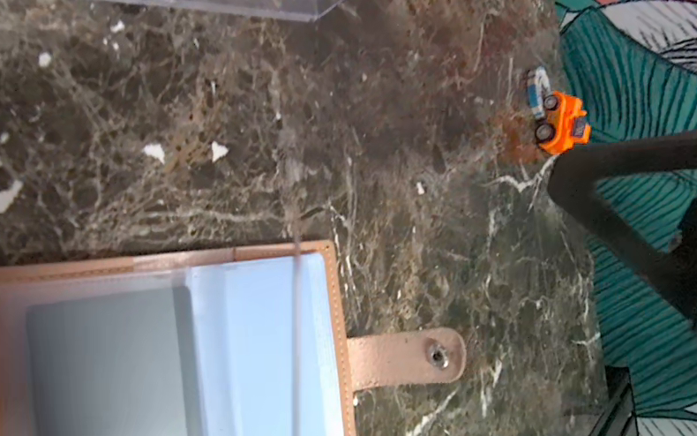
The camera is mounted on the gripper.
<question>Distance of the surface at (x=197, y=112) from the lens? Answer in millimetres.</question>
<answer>208mm.</answer>
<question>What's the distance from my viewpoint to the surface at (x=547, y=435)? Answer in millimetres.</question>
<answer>453mm.</answer>
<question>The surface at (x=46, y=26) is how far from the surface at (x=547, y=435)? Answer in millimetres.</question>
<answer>423mm.</answer>
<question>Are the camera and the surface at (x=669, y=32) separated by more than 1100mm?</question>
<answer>No.</answer>
